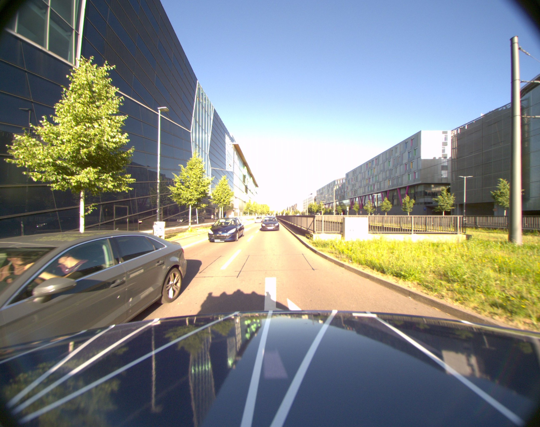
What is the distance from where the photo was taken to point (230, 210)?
57.2 metres

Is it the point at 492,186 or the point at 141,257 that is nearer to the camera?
the point at 141,257

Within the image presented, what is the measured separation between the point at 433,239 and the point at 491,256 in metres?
3.09

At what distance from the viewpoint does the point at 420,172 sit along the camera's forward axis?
193ft

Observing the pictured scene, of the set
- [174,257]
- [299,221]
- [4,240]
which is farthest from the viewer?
[299,221]

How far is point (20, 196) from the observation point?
8.88 metres

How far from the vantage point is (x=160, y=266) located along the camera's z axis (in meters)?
3.23

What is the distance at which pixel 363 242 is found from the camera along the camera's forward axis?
8.64 m

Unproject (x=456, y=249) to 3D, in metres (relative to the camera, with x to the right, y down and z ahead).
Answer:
(7.34, 1.33, 7.52)

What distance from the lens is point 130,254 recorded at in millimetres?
3229

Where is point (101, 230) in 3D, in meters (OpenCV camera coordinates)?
(-11.62, 1.03, 12.98)

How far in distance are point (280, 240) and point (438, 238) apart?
336 inches

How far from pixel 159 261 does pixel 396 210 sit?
83212 millimetres

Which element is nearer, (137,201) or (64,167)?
(64,167)

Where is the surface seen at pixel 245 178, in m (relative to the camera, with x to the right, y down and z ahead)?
(-10.63, -15.51, 79.26)

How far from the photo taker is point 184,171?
1706 cm

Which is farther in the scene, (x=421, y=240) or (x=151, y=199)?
(x=151, y=199)

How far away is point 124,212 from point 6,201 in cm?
666

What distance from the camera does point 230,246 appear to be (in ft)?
34.6

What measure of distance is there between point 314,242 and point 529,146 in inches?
2046

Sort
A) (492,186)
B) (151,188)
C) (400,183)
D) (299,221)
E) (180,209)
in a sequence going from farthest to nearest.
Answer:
1. (400,183)
2. (492,186)
3. (180,209)
4. (151,188)
5. (299,221)

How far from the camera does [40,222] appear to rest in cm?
964

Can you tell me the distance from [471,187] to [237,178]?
60319 mm
